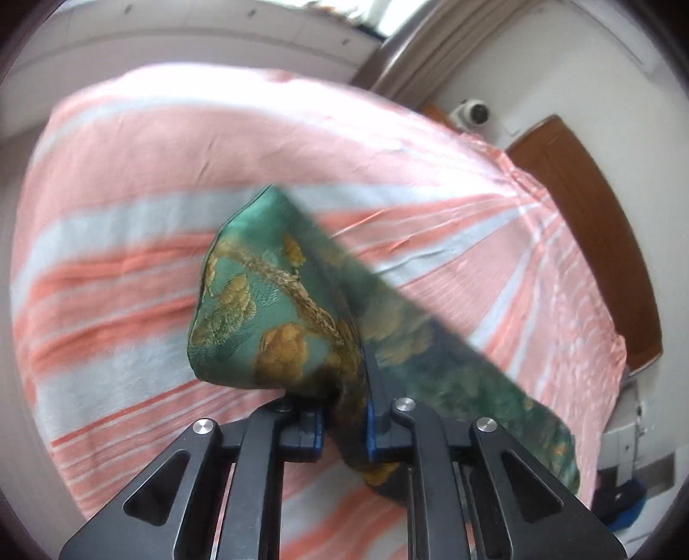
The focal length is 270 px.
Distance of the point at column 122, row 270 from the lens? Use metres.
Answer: 0.103 m
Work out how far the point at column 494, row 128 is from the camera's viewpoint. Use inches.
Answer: 56.1 in
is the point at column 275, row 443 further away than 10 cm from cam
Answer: no
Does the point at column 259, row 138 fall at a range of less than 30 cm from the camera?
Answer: yes
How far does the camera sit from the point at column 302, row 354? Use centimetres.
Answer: 7.7 cm
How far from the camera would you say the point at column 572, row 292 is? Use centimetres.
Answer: 88.3 cm
